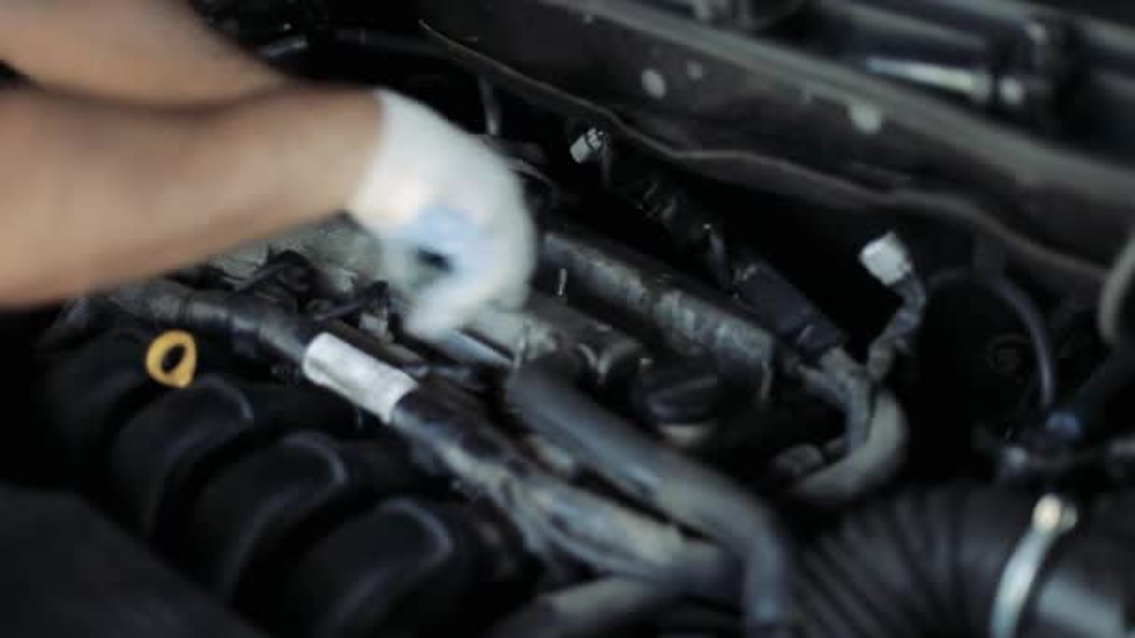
> will need to grip the hose @ (452,443), how wide is it
Just about 0.03 m.
> What gripper opening do I need for the white glove @ (445,217)?
Just about 0.09 m.
> Measure the width of the white label on cable @ (357,375) from the image.
Looks like 0.03 m.
> Give me the depth of the white label on cable @ (357,375).
That's 1.29 m.
